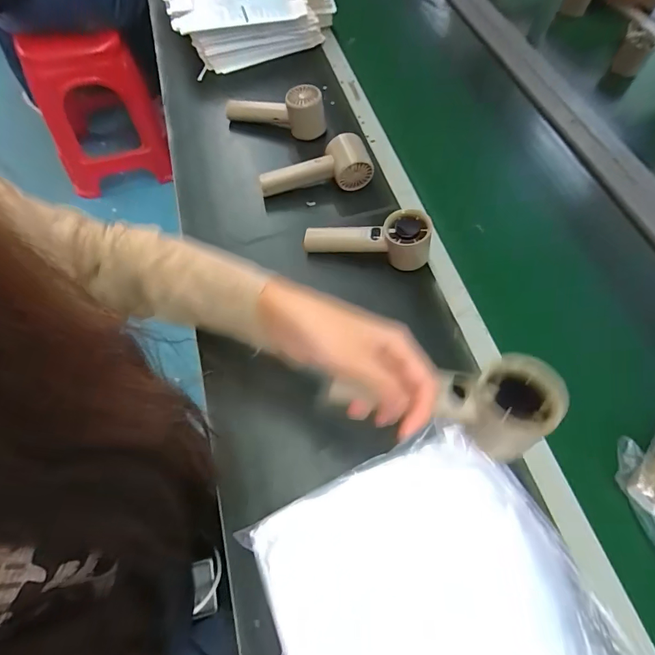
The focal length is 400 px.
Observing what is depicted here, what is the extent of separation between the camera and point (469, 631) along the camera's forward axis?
346 mm

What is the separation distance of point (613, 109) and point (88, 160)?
164.1 centimetres

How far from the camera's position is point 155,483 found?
29.4 centimetres

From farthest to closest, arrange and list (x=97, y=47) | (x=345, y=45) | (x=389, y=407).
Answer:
(x=97, y=47) → (x=345, y=45) → (x=389, y=407)

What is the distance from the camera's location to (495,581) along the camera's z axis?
0.359m

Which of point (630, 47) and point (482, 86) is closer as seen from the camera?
point (630, 47)

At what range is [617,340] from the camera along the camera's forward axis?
0.892 m

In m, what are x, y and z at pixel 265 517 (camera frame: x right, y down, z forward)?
(-0.057, 0.178, 0.375)

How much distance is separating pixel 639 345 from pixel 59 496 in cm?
106.4

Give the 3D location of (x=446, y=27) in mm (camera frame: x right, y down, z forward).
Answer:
(268, -676, 878)

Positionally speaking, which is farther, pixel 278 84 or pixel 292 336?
pixel 278 84

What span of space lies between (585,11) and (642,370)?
0.816 meters

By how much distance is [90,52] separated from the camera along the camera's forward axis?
3.849 feet

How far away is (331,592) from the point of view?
362 mm

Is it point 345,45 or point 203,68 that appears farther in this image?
point 345,45

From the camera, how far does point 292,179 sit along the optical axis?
1.823 feet

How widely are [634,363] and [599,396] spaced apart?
113 mm

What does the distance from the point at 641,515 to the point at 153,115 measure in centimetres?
156.2

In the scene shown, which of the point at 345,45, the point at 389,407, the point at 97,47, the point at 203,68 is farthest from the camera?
the point at 97,47

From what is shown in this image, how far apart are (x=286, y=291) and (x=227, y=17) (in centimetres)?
63.0

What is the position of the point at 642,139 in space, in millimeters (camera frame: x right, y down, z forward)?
(910, -545, 1125)

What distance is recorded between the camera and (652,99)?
1003 millimetres

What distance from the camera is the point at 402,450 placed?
385 millimetres
